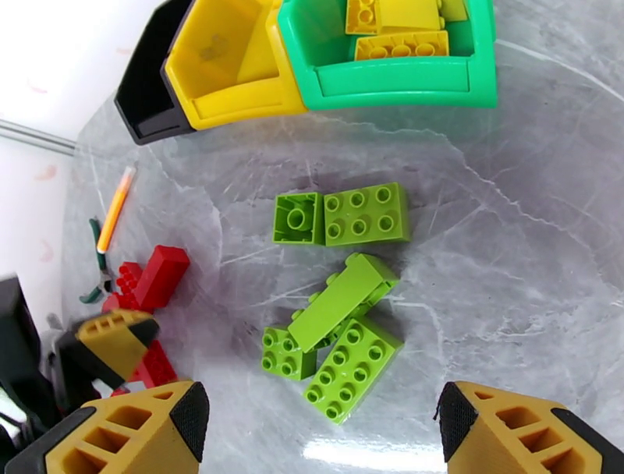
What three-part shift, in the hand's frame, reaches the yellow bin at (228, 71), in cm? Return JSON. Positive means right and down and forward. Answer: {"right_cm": -8.9, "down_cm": -10.0, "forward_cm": 25.8}
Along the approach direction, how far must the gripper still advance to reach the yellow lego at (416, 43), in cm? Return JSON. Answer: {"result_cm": 16.1}
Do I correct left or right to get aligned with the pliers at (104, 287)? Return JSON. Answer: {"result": "left"}
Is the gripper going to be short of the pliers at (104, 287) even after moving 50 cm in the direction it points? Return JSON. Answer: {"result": false}
